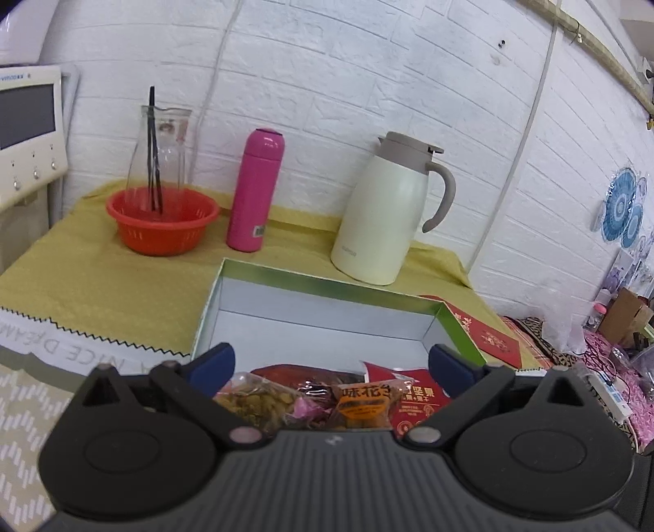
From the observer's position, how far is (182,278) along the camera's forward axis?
359mm

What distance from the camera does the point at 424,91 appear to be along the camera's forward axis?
0.494 m

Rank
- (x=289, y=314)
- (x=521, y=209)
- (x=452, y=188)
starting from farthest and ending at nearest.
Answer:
(x=521, y=209) > (x=452, y=188) > (x=289, y=314)

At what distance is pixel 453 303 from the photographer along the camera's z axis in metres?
0.561

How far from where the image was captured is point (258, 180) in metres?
0.438

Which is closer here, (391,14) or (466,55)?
(391,14)

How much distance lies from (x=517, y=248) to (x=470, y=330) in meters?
0.400

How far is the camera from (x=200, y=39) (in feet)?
1.200

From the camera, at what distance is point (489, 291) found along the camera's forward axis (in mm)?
782

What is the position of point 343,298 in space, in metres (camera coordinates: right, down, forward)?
(0.008, 0.031, 0.349)

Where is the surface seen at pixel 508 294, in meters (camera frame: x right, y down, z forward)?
(0.515, 0.066, 0.811)

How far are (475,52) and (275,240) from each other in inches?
22.34

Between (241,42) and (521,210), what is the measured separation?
2.413 feet

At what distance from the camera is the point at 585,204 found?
715 millimetres

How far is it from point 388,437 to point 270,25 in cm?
57.1

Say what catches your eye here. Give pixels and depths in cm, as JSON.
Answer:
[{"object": "orange snack packet", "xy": [365, 405], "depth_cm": 20.1}, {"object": "nut bag", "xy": [262, 403], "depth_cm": 18.9}, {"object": "green box", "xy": [327, 282], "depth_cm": 33.5}, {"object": "red packet", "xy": [417, 395], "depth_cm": 26.4}]

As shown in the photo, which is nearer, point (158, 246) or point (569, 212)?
point (158, 246)

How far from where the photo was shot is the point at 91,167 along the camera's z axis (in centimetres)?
41.8
